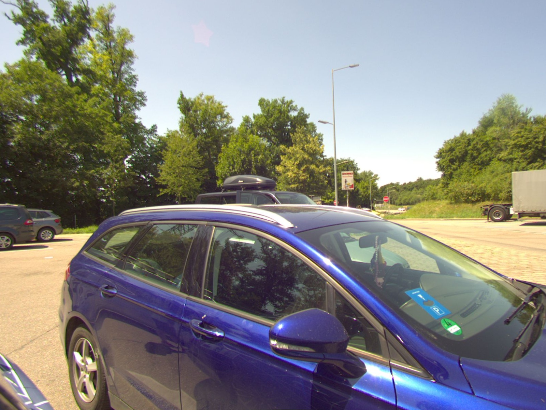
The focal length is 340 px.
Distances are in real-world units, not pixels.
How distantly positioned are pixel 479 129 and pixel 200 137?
154 ft

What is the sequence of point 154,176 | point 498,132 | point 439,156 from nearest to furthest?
point 154,176, point 498,132, point 439,156

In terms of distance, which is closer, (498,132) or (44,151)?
(44,151)

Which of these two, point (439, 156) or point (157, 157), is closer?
point (157, 157)

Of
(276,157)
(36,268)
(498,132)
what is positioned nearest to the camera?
(36,268)

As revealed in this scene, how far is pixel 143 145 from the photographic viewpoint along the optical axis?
41.0 meters

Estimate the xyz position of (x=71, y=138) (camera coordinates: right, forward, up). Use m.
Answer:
(-16.34, 28.17, 5.22)

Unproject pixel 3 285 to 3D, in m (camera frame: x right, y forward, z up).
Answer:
(-5.42, 7.04, -1.56)

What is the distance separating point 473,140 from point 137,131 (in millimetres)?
43478

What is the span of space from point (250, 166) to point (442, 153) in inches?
1184

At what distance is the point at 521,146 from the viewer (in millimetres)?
36436

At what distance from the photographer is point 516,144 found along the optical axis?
36550 mm

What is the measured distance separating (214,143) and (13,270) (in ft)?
150

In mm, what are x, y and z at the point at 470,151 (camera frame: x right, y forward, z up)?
(25830, 43654, 6751)

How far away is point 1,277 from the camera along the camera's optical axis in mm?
7838

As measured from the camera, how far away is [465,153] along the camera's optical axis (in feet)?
148

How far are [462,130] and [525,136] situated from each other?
39.0 ft

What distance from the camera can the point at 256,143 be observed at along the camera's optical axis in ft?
120

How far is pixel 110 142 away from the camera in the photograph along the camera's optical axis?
25.7 metres

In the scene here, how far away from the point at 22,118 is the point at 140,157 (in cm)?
1405

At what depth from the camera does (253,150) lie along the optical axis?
3603 centimetres

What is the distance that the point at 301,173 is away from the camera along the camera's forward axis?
2375cm
